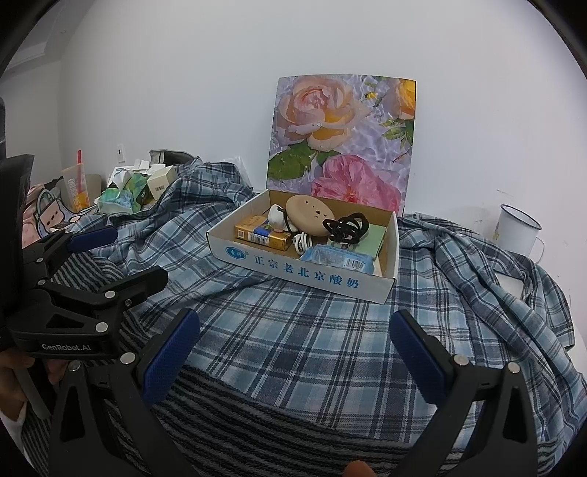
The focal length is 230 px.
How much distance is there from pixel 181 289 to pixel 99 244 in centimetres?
11.1

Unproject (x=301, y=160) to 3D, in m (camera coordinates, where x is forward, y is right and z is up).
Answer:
(0.443, 0.018, 0.173)

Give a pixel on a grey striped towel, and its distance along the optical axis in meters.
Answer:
[257,422], 0.118 meters

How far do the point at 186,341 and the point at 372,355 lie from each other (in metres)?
0.163

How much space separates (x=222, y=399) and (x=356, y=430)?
102 mm

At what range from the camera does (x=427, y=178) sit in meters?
0.402

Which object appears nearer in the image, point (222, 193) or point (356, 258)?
point (356, 258)

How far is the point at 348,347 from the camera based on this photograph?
0.189m

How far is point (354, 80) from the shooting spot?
1.140ft

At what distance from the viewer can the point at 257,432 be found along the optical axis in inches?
4.43

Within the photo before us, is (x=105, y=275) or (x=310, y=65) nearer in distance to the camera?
(x=105, y=275)

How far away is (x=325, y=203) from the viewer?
1.287ft

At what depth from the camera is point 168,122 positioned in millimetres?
593

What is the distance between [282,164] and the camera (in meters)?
0.462

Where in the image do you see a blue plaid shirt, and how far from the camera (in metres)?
[312, 330], 0.208 metres

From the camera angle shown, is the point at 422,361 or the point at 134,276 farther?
the point at 134,276

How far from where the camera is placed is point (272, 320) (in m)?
0.219

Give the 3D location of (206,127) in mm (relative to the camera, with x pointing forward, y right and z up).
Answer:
(551, -249, 339)

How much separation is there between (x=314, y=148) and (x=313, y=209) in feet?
0.530

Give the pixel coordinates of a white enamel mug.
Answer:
[517,231]

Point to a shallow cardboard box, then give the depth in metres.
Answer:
(305, 273), 0.250 metres
